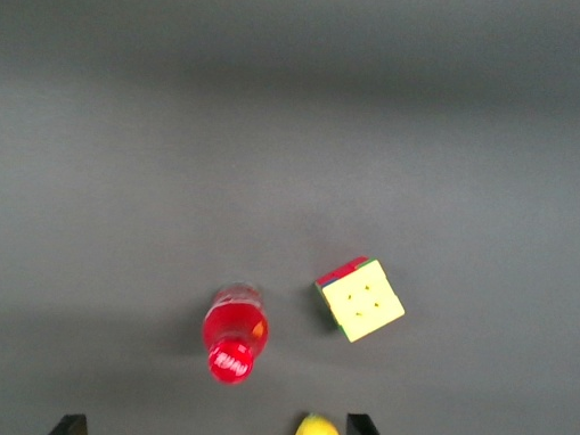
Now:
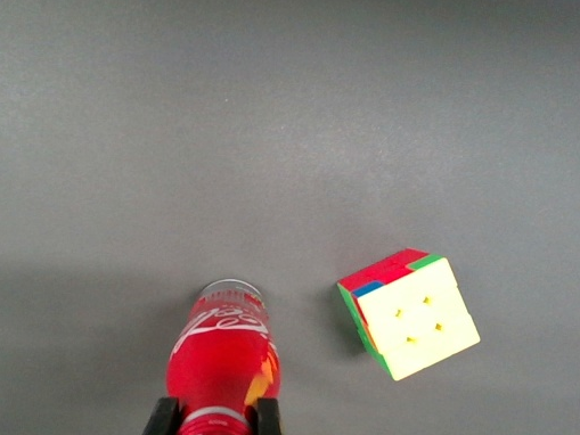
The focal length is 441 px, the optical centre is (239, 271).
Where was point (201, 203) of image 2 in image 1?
[219, 233]
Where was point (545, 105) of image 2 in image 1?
[447, 155]
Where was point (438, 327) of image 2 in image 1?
[376, 305]
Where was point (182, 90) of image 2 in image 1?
[204, 161]
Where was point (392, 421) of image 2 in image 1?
[360, 378]
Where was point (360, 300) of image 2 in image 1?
[324, 289]
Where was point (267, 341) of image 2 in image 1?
[260, 310]
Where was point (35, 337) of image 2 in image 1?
[113, 327]
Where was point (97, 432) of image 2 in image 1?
[155, 391]
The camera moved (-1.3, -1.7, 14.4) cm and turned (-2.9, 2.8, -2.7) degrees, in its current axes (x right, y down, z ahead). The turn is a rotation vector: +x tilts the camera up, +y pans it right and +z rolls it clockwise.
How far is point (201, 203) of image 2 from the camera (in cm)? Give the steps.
In image 1: (219, 233)
Lens distortion: small
With the camera's turn undone = (219, 233) rotated by (2.9, -2.8, 2.7) degrees = (200, 209)
Disparity in y = 209 - 203 = 6 px, too small to triangulate
Depth by eye: about 28.6 cm
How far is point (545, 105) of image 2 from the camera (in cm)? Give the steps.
In image 1: (447, 155)
Lens distortion: small
With the camera's turn undone = (447, 155) rotated by (2.9, -2.8, 2.7) degrees = (430, 143)
Disparity in x = 430 - 545 = -115 px
Pixels from centre = 430 - 239 = 191 px
Depth = (focal length * move right - pixels from centre * move ahead) / disparity = (441 * (-1.3) - 191 * 14.4) / (-115) = (-573.3 - 2750.4) / (-115) = -3323.7 / (-115) = 28.9 cm
